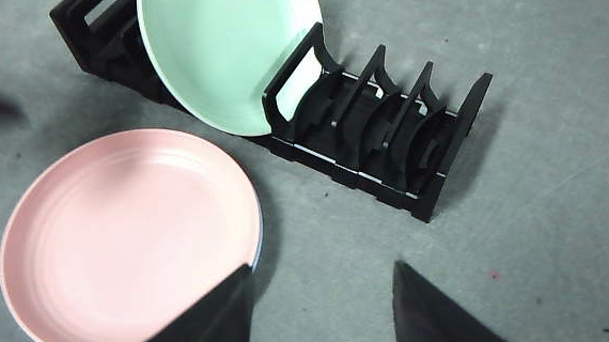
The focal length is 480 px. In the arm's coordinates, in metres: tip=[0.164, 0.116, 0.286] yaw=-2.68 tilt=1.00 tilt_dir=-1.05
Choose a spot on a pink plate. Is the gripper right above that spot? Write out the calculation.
Pink plate: at (126, 239)
Where the gripper would land: below the image
Gap right in the image ≈ -0.186 m
Gap up in the image ≈ 0.140 m
Image right, in the arm's axes = (cos(yaw), sin(yaw)) = (cos(-2.68), sin(-2.68)) = (-0.895, -0.445)
Image up, in the arm's axes = (-sin(yaw), cos(yaw)) = (0.445, -0.895)
Move = gap right × image right + gap up × image up = -0.186 × (-0.895, -0.445) + 0.140 × (0.445, -0.895) = (0.229, -0.043) m
Goal = tip + move = (0.164, 0.116) + (0.229, -0.043) = (0.393, 0.073) m
Distance to move = √(0.229² + (-0.043)²) = 0.233 m
Lined up (within 0.02 m)? 0.233 ≥ 0.02, so no
